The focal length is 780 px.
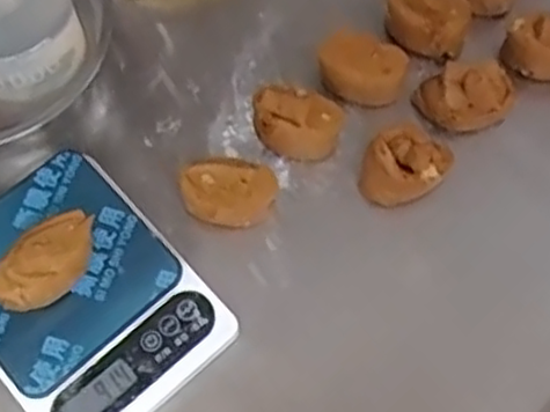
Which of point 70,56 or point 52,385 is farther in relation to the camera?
point 70,56

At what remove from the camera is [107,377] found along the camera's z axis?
49.8 cm

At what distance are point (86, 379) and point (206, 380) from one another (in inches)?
3.01

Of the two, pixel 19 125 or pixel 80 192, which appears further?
pixel 19 125

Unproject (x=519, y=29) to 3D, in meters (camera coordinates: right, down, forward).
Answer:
(0.175, -0.127, 0.553)

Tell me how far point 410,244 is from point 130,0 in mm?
286

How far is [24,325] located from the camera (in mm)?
493

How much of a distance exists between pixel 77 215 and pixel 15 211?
55 millimetres

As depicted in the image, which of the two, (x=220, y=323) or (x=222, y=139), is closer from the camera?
(x=220, y=323)

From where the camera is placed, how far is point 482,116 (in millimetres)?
547

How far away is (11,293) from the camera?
0.47m

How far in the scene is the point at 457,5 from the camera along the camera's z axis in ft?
1.85

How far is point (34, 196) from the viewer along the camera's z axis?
0.52m

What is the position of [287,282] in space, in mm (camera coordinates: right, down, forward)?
(9, 53, 542)

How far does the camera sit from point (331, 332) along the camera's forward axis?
53.9 cm

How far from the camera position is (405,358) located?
0.54 m

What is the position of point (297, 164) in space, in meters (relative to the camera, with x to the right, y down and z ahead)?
(0.016, -0.030, 0.562)

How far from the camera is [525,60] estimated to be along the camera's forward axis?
1.850 ft

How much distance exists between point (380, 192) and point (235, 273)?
11.5 centimetres

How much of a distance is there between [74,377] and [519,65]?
0.38 metres

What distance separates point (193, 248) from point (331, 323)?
0.11 m
